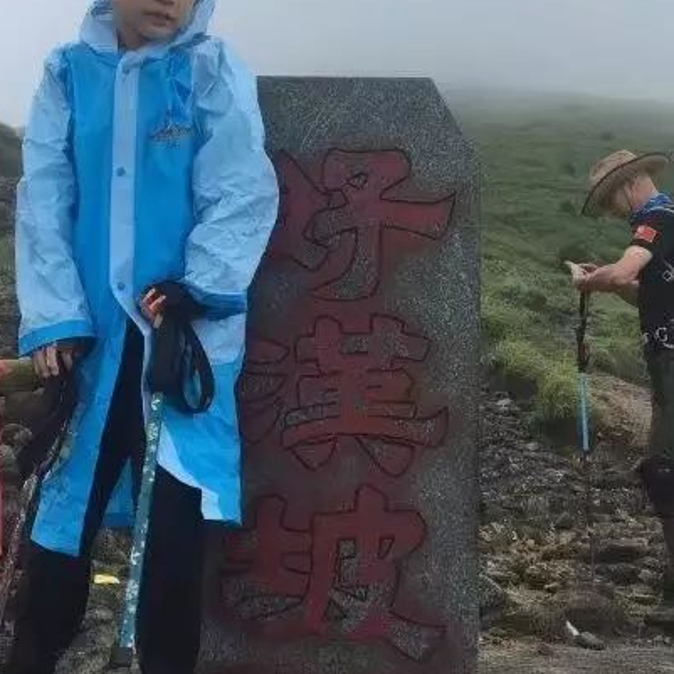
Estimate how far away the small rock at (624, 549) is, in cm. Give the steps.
Edge pixels: (592, 552), (649, 549)
Physical size ≈ 40.1 cm
Apparent size = √((649 - 592)² + (552 - 549)²) = 57 px
Focal length ≈ 1170 px
Distance from the camera = focal length · physical size / apparent size = 1170 · 40.1 / 57 = 823.1 cm
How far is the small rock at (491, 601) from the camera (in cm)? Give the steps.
Edge pixels: (486, 574), (487, 622)
Physical size ≈ 28.3 cm
Apparent size = √((487 - 486)² + (622 - 574)²) = 48 px
Distance from the camera = focal length · physical size / apparent size = 1170 · 28.3 / 48 = 689.8 cm
